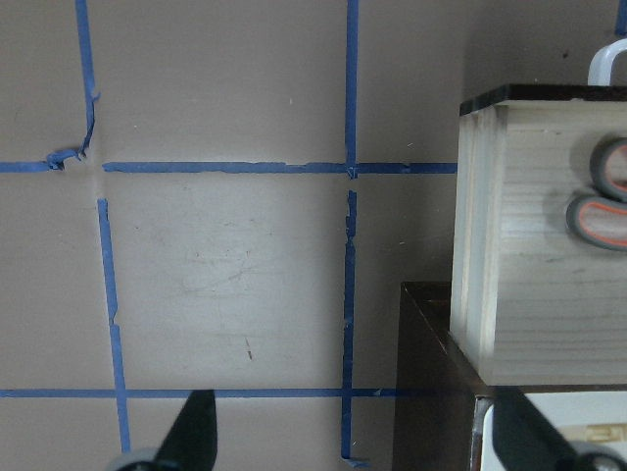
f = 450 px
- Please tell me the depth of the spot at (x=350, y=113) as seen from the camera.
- It's roughly 42.3 centimeters from the lens.
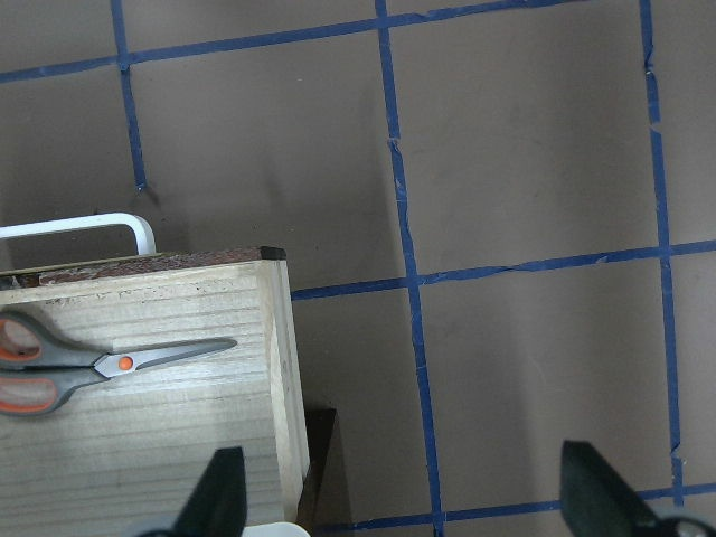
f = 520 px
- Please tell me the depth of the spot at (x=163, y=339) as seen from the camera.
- It's roughly 38.6 centimeters from the lens.
